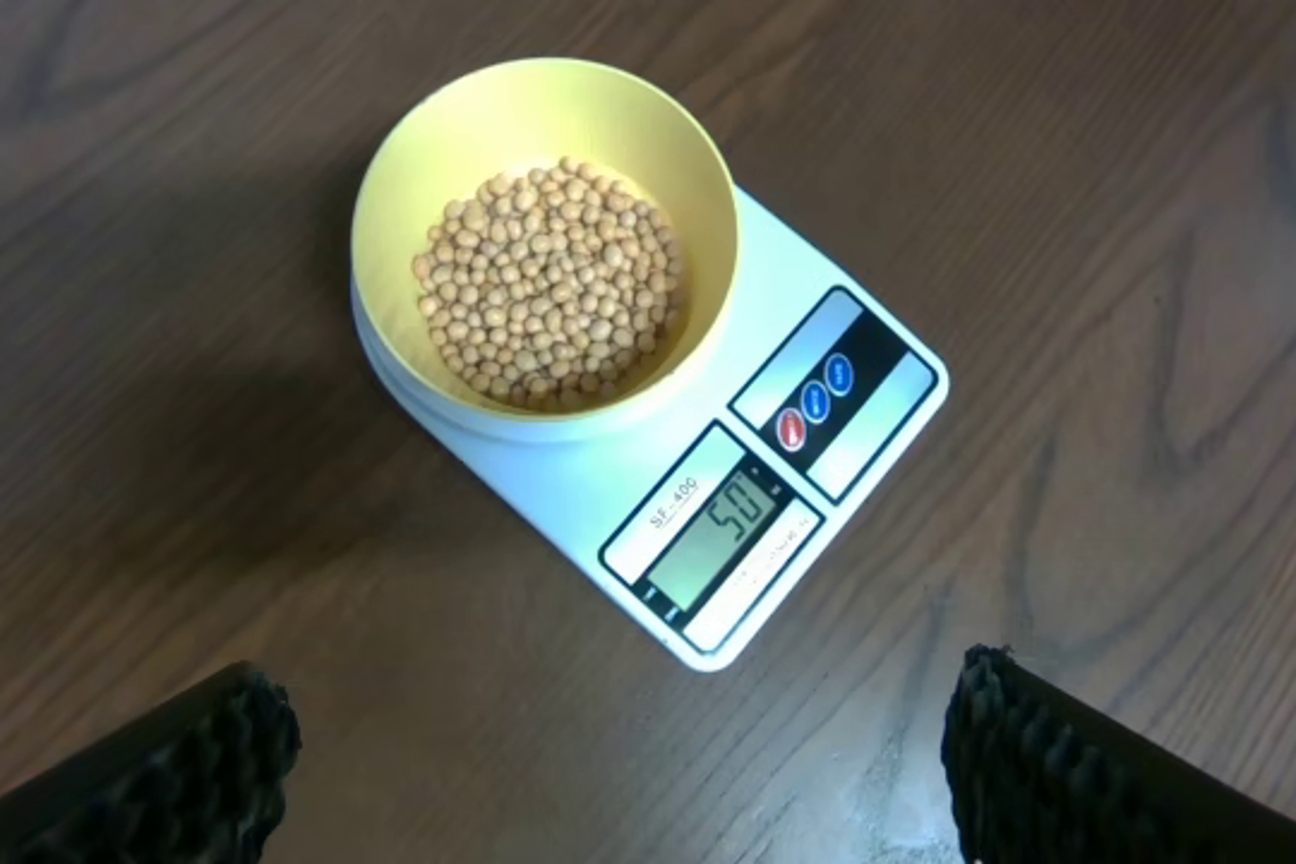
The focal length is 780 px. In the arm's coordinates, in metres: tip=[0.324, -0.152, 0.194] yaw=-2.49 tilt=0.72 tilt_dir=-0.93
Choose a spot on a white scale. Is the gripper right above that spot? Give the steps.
White scale: at (694, 505)
Going straight down, the gripper lands at: (613, 666)
Error right in the image: about 0.029 m
Error up in the image: about 0.057 m
Image right, in the arm's axes = (cos(yaw), sin(yaw)) = (cos(-2.49), sin(-2.49)) = (-0.795, -0.606)
Image up, in the arm's axes = (-sin(yaw), cos(yaw)) = (0.606, -0.795)
Move = error right * image right + error up * image up = 0.029 * (-0.795, -0.606) + 0.057 * (0.606, -0.795) = (0.011, -0.063) m
Target = tip + move = (0.324, -0.152) + (0.011, -0.063) = (0.335, -0.215) m
Distance to move = sqrt(0.011^2 + (-0.063)^2) = 0.064 m
Lined up (within 0.02 m)? 0.064 >= 0.02, so no
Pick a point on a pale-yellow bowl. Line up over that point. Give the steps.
Pale-yellow bowl: at (529, 111)
Going straight down, the gripper lands at: (613, 666)
Error right in the image: about -0.031 m
Error up in the image: about 0.186 m
Image right, in the arm's axes = (cos(yaw), sin(yaw)) = (cos(-2.49), sin(-2.49)) = (-0.795, -0.606)
Image up, in the arm's axes = (-sin(yaw), cos(yaw)) = (0.606, -0.795)
Move = error right * image right + error up * image up = -0.031 * (-0.795, -0.606) + 0.186 * (0.606, -0.795) = (0.137, -0.129) m
Target = tip + move = (0.324, -0.152) + (0.137, -0.129) = (0.461, -0.281) m
Distance to move = sqrt(0.137^2 + (-0.129)^2) = 0.188 m
Already lined up (within 0.02 m)? 0.188 >= 0.02, so no
